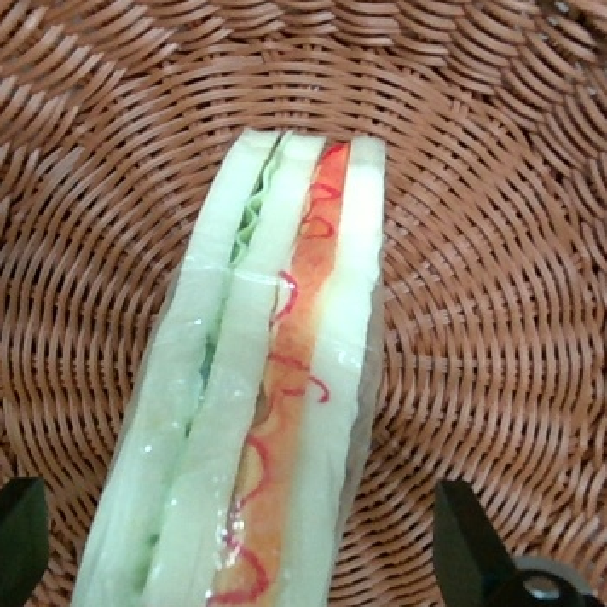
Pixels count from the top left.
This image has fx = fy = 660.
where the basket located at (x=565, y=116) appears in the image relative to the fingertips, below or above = Above.
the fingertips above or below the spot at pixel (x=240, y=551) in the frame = Above.
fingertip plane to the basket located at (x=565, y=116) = 5.9 cm.
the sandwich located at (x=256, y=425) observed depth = 14.1 cm.
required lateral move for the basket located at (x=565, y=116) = Right.
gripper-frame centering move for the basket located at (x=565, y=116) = 9.7 cm to the right, 9.4 cm up.
